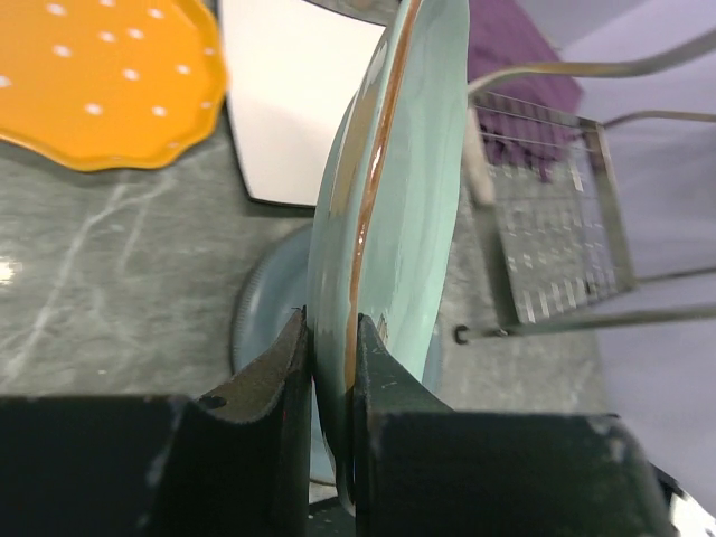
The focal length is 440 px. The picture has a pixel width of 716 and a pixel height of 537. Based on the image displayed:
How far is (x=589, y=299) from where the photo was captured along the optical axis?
2.444 feet

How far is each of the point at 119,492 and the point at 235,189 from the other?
355mm

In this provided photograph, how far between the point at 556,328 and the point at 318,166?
275 mm

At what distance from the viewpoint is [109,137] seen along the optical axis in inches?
11.82

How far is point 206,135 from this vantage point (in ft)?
1.084

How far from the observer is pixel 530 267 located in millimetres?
643

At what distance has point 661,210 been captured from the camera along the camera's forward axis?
703 millimetres

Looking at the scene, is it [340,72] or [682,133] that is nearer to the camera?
[340,72]

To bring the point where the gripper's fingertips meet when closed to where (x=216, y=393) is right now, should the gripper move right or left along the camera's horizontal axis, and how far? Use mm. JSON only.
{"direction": "left", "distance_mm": 20}

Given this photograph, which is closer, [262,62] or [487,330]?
[262,62]

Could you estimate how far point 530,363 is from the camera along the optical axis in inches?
23.76

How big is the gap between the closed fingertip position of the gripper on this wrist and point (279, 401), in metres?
0.074

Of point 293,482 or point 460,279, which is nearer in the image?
point 293,482

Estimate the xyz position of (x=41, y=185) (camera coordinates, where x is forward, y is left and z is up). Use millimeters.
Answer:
(280, 203, 56)

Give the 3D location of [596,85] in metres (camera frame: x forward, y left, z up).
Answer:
(0.799, -0.443, 0.343)

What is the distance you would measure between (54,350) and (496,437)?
0.312 m

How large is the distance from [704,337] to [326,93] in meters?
0.657

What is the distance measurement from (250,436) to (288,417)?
2.8cm

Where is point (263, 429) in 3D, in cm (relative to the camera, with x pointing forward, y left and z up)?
(6.2, 1.3, -2.2)

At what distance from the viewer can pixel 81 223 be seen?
0.291 meters

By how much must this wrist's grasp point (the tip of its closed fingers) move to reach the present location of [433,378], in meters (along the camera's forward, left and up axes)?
(0.301, -0.085, -0.093)

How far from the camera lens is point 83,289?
286mm

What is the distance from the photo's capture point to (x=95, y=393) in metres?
0.282

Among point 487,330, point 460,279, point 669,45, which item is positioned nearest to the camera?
point 487,330

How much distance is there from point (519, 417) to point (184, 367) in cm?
32.2

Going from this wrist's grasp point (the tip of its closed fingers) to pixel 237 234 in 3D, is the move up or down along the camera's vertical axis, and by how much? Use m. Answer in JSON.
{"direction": "up", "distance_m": 0.048}

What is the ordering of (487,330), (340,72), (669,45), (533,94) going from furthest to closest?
(669,45) → (533,94) → (487,330) → (340,72)
